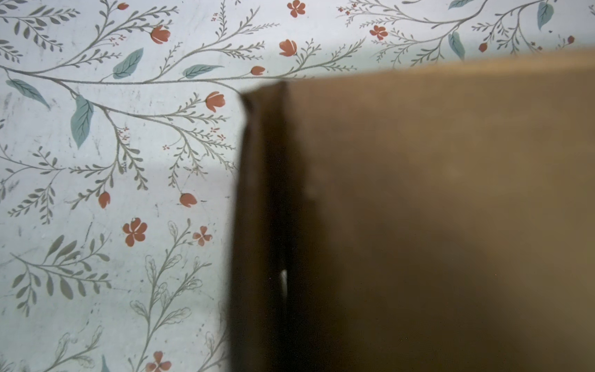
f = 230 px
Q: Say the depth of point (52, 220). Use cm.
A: Estimated at 14.9 centimetres.
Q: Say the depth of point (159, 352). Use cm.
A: Estimated at 13.7 centimetres.
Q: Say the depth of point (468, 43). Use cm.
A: Estimated at 21.6 centimetres.
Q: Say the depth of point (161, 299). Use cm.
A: Estimated at 14.4 centimetres.
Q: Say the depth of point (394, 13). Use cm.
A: Estimated at 21.7 centimetres.
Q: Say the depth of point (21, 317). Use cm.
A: Estimated at 13.4 centimetres.
